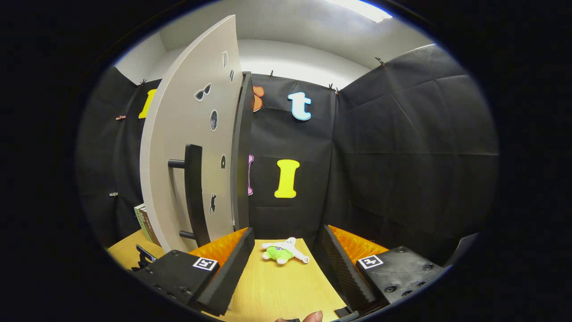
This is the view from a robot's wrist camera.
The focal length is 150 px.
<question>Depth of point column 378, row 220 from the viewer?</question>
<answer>Looks like 53.3 centimeters.</answer>
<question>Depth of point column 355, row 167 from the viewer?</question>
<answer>Looks like 74.9 centimeters.</answer>
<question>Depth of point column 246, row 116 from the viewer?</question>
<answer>Looks like 47.7 centimeters.</answer>
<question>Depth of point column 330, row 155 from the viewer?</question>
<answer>Looks like 98.9 centimeters.</answer>
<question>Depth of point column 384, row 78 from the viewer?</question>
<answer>Looks like 47.5 centimeters.</answer>
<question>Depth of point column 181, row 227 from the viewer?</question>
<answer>Looks like 10.3 centimeters.</answer>
